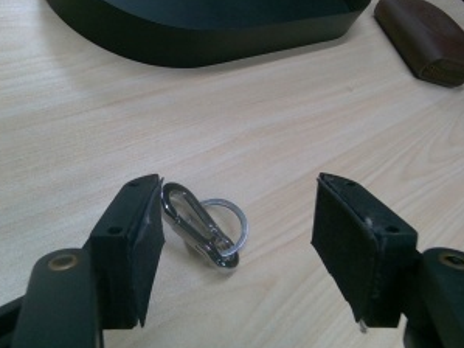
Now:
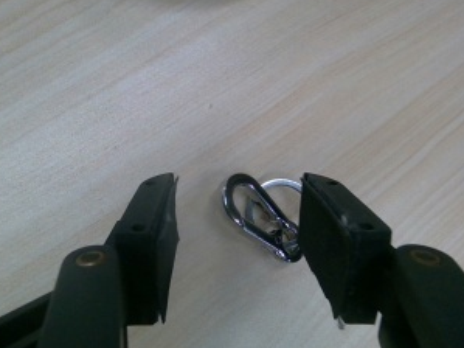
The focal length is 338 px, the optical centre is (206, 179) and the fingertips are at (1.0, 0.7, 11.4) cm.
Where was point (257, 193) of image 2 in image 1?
[194, 204]
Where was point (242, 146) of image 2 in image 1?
[183, 174]
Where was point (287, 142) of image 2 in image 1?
[222, 175]
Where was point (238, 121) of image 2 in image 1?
[179, 155]
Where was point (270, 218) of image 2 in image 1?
[204, 227]
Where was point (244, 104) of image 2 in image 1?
[186, 144]
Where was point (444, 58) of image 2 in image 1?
[345, 138]
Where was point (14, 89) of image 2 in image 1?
out of view
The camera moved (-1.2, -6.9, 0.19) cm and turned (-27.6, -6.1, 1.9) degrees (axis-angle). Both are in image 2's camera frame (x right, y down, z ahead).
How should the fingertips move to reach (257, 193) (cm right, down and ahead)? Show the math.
Match in image 1: (194, 204)
Lens distortion: small
Without the rotation = (194, 204) rotated by (27.6, 6.1, -1.9) degrees = (229, 32)
Parallax in y = 32 − 193 = -161 px
Pixels from centre = 32 − 179 = -147 px
Depth = (focal length × move down − pixels from centre × move ahead) ÷ parallax = (338 × (-6.9) − (-147) × 0.19) ÷ (-161) = (-2332.2 − (-27.93)) ÷ (-161) = -2304.27 ÷ (-161) = 14.3 cm
Right of the camera = (x − centre x) × depth ÷ focal length = (257 − 206) × 14.3 ÷ 338 = 2.2 cm
Down from the camera = (y − centre y) × depth ÷ focal length = (193 − 179) × 14.3 ÷ 338 = 0.6 cm
Offset = (right, down, depth) − fingertips = (2.2, 0.6, 14.3) − (1.0, 0.7, 11.4) = (1.2, -0.1, 2.9) cm
Between the fingers? no
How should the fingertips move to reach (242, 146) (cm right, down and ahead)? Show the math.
Match in image 1: (183, 174)
Lens distortion: small
Without the rotation = (183, 174) rotated by (27.6, 6.1, -1.9) degrees = (216, -4)
Parallax in y = -4 − 146 = -150 px
Pixels from centre = -4 − 179 = -183 px
Depth = (focal length × move down − pixels from centre × move ahead) ÷ parallax = (338 × (-6.9) − (-183) × 0.19) ÷ (-150) = (-2332.2 − (-34.77)) ÷ (-150) = -2297.43 ÷ (-150) = 15.3 cm
Right of the camera = (x − centre x) × depth ÷ focal length = (242 − 206) × 15.3 ÷ 338 = 1.6 cm
Down from the camera = (y − centre y) × depth ÷ focal length = (146 − 179) × 15.3 ÷ 338 = -1.5 cm
Offset = (right, down, depth) − fingertips = (1.6, -1.5, 15.3) − (1.0, 0.7, 11.4) = (0.6, -2.2, 3.9) cm
Between the fingers? no
